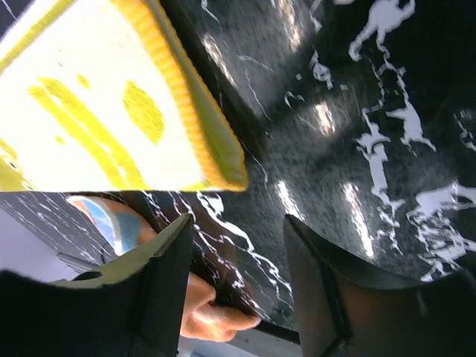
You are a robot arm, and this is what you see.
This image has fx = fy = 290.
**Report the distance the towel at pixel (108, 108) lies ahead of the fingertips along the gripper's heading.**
About 70 mm

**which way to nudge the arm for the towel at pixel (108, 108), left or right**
Left

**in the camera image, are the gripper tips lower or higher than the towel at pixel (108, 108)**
Lower

